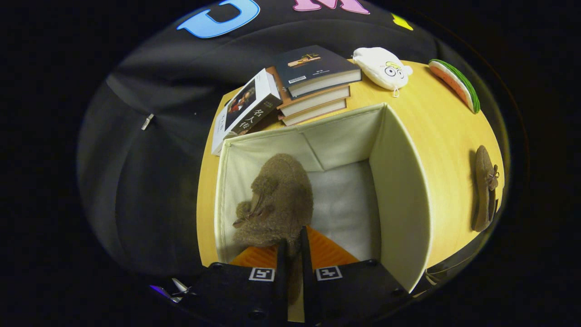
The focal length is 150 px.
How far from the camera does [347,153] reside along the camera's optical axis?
0.223 metres

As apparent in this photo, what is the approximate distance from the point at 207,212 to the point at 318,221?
1.116ft

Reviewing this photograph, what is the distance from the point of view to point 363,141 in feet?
0.614

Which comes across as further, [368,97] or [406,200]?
[368,97]

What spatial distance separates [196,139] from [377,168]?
961mm

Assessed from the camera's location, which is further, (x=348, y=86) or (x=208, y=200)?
(x=208, y=200)

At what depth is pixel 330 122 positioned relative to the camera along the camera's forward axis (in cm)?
15.1

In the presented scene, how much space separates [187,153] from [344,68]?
95.4 cm

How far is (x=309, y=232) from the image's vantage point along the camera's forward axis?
0.408ft

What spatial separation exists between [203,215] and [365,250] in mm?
454

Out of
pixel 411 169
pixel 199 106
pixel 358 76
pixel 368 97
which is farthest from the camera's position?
pixel 199 106

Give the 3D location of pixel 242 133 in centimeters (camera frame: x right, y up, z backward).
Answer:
(-14.2, 11.2, -37.5)

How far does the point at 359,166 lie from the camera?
0.258 metres

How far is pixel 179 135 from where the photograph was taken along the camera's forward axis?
694 millimetres

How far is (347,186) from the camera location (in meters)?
0.256

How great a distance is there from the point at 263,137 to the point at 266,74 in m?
0.275

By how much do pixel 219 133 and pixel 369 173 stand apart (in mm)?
423

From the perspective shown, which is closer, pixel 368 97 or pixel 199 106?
pixel 368 97

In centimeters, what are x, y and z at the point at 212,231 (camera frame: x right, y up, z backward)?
(-24.0, -20.8, -35.3)

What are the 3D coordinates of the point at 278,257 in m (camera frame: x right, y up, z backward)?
(-0.011, -0.068, -0.083)

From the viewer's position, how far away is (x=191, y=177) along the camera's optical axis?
76.2cm

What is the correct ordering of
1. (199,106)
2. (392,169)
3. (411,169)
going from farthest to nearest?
(199,106) > (392,169) > (411,169)

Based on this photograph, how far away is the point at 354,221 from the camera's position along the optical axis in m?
0.234
